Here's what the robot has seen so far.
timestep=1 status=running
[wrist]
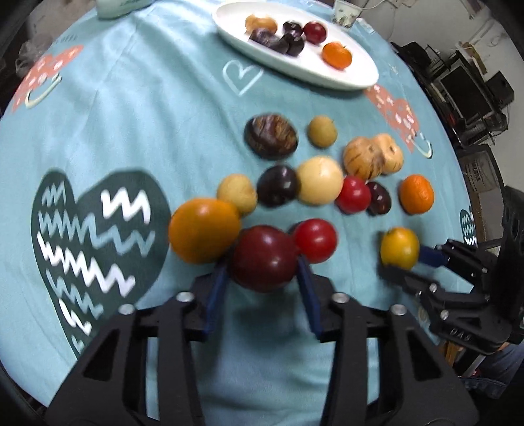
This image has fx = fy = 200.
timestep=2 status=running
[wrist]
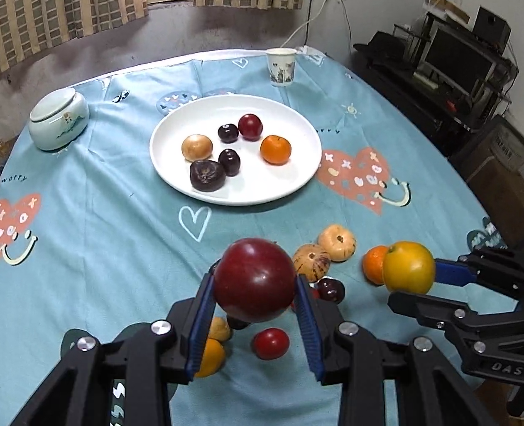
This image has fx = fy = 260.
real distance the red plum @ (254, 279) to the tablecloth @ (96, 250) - 260 millimetres.
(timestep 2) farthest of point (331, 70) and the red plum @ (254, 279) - Point (331, 70).
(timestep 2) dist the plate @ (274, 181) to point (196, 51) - 995 millimetres.
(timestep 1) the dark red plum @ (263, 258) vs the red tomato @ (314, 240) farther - The red tomato.
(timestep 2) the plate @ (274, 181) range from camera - 352 millimetres.
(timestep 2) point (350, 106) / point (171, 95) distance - 382 millimetres.
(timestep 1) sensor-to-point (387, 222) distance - 177 millimetres.
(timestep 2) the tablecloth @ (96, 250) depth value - 265 millimetres.
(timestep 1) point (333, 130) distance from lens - 162 millimetres.
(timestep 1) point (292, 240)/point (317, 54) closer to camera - Point (292, 240).
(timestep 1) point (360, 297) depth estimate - 144 millimetres.
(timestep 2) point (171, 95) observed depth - 478 millimetres.
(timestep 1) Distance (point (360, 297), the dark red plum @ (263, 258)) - 107 millimetres.
